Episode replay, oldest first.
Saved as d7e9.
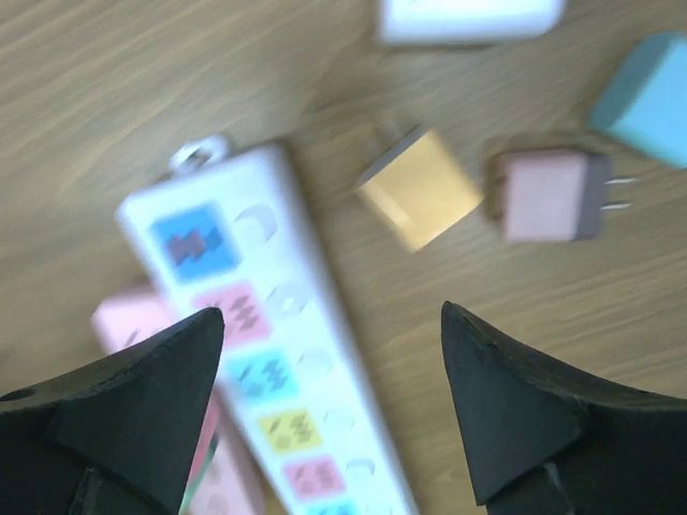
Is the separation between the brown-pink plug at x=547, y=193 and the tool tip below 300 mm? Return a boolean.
true
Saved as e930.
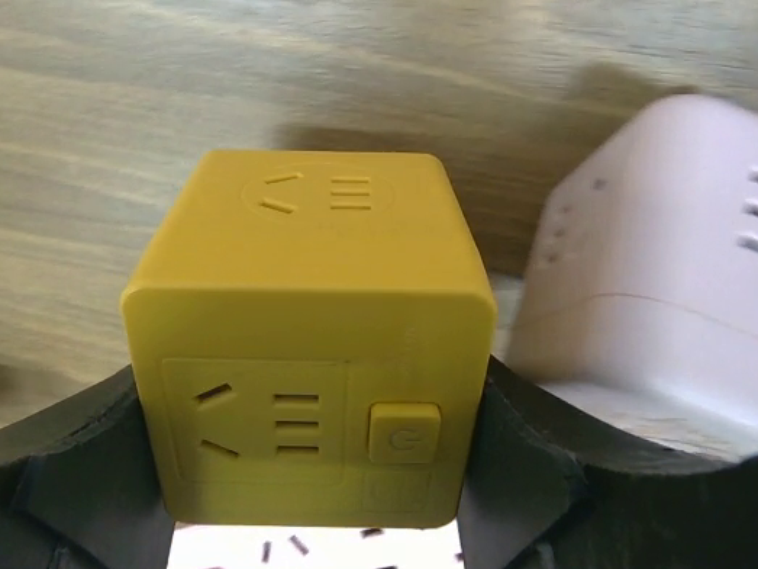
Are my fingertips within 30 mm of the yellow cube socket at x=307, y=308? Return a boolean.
false
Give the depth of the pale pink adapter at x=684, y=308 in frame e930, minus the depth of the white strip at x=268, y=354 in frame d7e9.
-139 mm
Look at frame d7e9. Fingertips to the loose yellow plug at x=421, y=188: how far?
78 mm
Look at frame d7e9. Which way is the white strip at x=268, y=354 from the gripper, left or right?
left
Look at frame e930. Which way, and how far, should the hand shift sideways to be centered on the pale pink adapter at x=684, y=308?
right: 58 mm
